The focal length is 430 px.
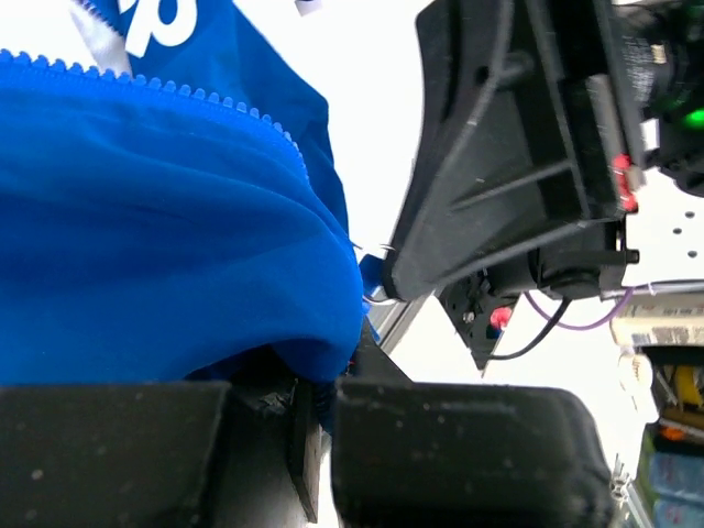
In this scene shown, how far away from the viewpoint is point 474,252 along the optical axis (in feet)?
0.509

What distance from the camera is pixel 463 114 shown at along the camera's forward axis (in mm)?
151

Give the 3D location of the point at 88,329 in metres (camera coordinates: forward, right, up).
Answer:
(0.084, -0.051, -0.012)

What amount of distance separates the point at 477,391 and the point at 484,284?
46.5cm

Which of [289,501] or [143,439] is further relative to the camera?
[289,501]

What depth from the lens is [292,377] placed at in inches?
3.36

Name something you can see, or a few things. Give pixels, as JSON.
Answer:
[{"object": "zipper teeth", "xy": [188, 90]}]

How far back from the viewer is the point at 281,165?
9.5cm

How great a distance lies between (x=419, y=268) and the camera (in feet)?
0.480

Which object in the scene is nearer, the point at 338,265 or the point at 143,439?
the point at 143,439

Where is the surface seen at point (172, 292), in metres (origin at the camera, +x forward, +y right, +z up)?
(0.085, -0.036, -0.005)

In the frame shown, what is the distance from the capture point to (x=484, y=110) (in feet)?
0.501

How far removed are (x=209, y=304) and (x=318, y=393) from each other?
0.093ft

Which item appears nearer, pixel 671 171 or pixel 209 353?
pixel 209 353

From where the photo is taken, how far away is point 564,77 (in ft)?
0.502

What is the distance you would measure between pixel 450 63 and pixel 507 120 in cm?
3.2

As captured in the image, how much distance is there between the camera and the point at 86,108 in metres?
0.088

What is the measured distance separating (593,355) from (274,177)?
0.739 meters
